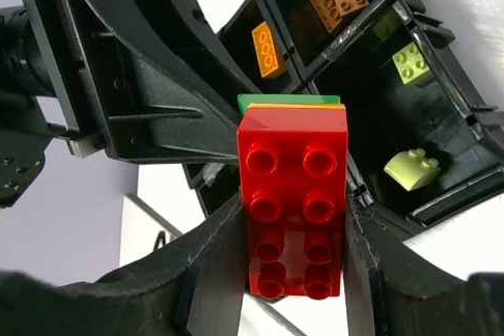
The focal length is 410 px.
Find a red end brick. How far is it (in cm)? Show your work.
Pixel: (291, 205)
Edge pixels: (292, 104), (292, 295)
Span in the image = 295 − 104 = 191 px
Actual span ≈ 6.9 cm
Distance from the camera = focal length × actual span ÷ span in the image = 410 × 6.9 ÷ 191 = 14.8 cm
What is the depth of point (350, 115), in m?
0.401
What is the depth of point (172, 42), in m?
0.198
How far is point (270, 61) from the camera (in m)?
0.495
